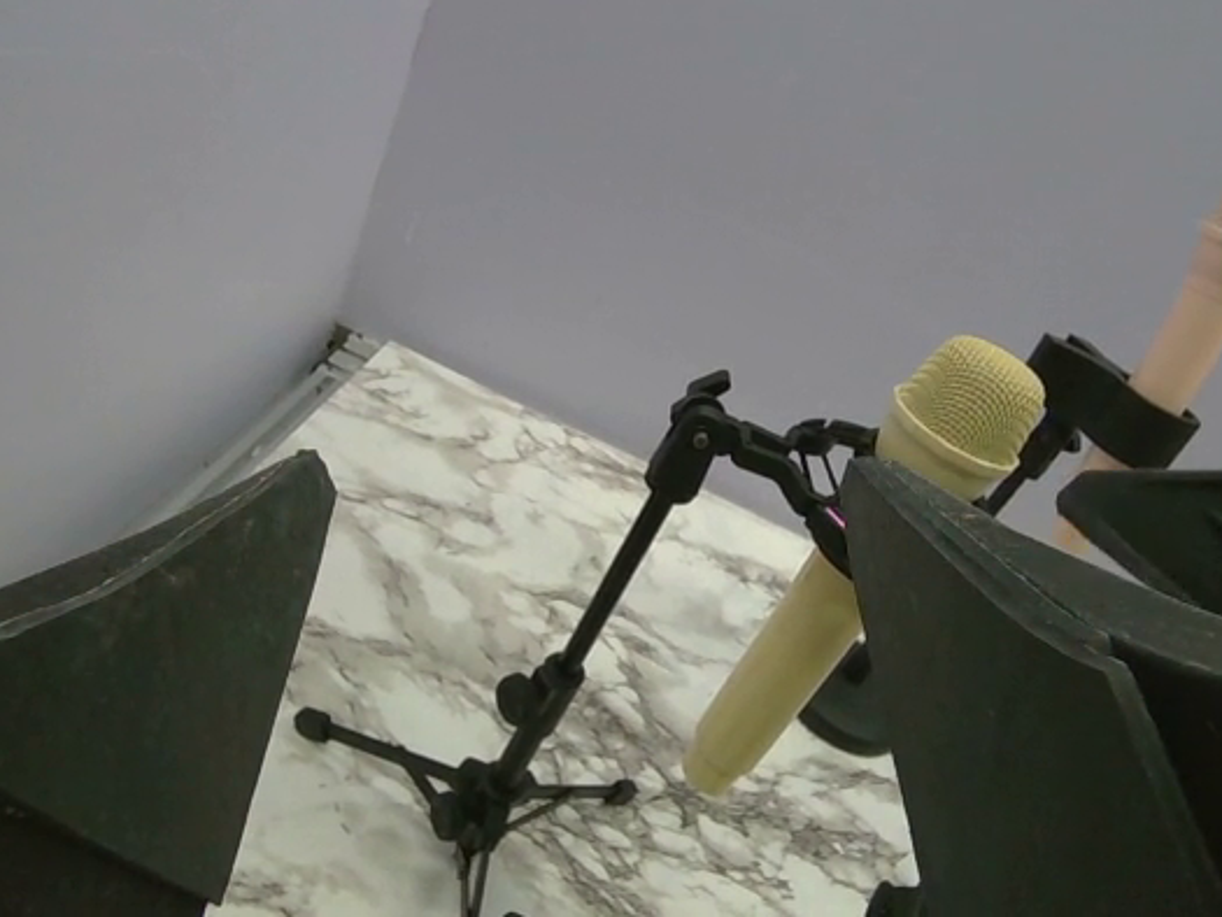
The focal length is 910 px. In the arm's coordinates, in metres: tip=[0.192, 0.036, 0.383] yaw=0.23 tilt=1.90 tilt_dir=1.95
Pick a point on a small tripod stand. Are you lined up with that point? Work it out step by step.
Small tripod stand: pixel (471, 813)
Spot straight below the gripper: below the image
Gap right in the image ≈ 0.057 m
Gap up in the image ≈ 0.153 m
Image right, in the arm's axes = (cos(yaw), sin(yaw)) = (cos(0.23), sin(0.23)) = (0.974, 0.228)
Image up, in the arm's axes = (-sin(yaw), cos(yaw)) = (-0.228, 0.974)
Move = gap right × image right + gap up × image up = 0.057 × (0.974, 0.228) + 0.153 × (-0.228, 0.974) = (0.021, 0.162) m
Target = tip + move = (0.192, 0.036) + (0.021, 0.162) = (0.213, 0.198) m
Distance to move = √(0.021² + 0.162²) = 0.163 m
Lined up (within 0.02 m)? 0.163 ≥ 0.02, so no
